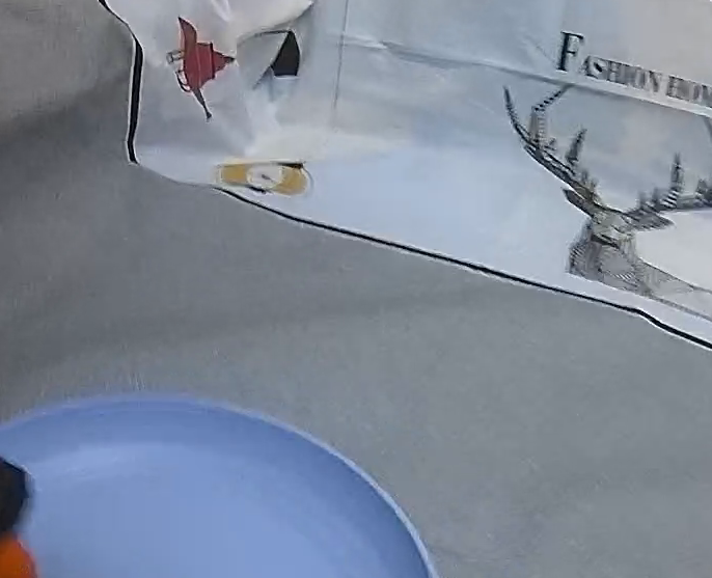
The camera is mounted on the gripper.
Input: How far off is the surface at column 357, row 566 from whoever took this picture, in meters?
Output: 0.248 meters from the camera.
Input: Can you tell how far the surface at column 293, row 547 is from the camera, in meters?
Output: Close to 0.256 meters.
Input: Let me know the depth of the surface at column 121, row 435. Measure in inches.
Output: Approximately 11.2 inches.
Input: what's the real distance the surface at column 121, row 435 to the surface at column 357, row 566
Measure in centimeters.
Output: About 10.5 centimeters.
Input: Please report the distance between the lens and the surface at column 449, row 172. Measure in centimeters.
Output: It's roughly 56.3 centimeters from the lens.
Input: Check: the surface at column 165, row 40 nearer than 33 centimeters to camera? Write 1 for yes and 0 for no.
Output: 0
